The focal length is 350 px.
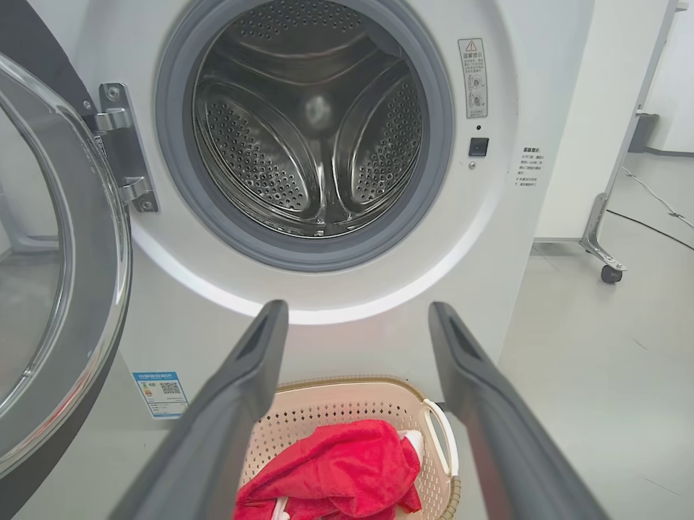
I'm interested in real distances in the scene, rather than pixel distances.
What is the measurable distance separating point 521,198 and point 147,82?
0.431 meters

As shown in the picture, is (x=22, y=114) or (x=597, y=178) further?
(x=597, y=178)

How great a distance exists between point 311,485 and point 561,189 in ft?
3.565

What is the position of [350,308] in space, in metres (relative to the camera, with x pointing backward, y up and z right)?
(-0.506, -0.071, 0.006)

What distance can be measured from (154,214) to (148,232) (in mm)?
24

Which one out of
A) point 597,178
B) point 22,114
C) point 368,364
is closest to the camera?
point 22,114

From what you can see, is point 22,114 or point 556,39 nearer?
point 22,114

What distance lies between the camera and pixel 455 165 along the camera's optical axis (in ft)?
1.373

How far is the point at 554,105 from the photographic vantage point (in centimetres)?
37.4

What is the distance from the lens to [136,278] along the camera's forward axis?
0.463 metres

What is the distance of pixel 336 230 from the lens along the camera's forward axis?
0.458m

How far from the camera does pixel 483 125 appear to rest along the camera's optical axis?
0.396 m

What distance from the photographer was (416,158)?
0.420 metres

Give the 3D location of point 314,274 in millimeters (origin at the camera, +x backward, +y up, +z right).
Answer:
(-488, -22, -44)

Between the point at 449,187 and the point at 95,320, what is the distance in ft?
1.264

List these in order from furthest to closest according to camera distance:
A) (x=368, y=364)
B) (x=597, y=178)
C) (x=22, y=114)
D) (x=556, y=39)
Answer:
(x=597, y=178) → (x=368, y=364) → (x=556, y=39) → (x=22, y=114)

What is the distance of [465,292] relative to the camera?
0.496 meters

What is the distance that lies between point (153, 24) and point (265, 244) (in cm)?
25.1

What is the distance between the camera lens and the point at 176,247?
450 mm

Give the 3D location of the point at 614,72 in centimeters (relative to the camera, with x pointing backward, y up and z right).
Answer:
(-88.6, 49.7, 70.4)

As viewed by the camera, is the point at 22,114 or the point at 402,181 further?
the point at 402,181

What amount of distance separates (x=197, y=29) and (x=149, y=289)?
1.033ft

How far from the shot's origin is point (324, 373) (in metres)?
0.563
